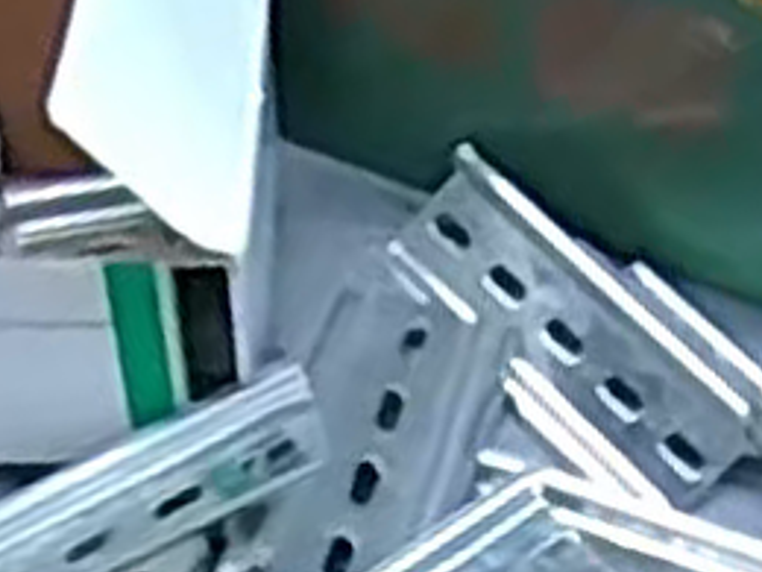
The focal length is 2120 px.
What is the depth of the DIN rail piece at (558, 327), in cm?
47.8
